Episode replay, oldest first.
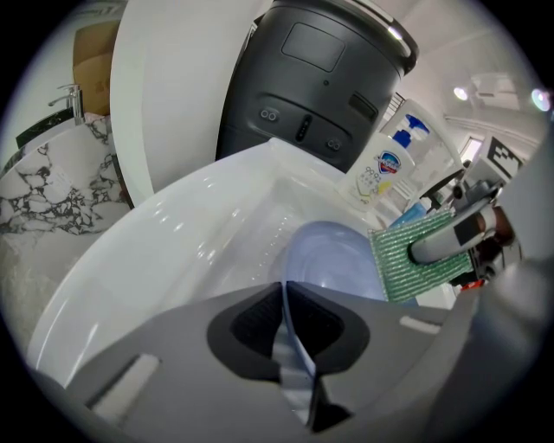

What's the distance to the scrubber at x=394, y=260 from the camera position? 11.1 centimetres
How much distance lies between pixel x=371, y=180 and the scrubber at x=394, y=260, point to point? 15.0 centimetres
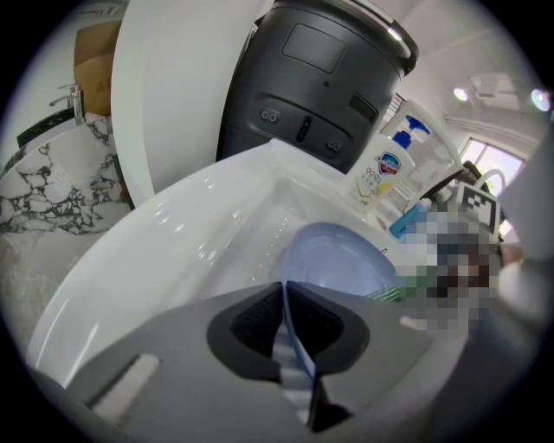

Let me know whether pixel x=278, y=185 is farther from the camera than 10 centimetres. Yes
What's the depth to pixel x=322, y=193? 23.4 centimetres
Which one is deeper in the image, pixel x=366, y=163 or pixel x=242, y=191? Pixel x=366, y=163
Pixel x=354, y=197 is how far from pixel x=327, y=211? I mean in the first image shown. 6.2 centimetres
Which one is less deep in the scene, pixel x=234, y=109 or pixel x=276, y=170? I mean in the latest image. Pixel x=276, y=170
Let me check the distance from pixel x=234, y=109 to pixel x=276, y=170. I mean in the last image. 32.1 centimetres
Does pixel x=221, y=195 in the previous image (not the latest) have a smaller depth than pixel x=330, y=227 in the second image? Yes
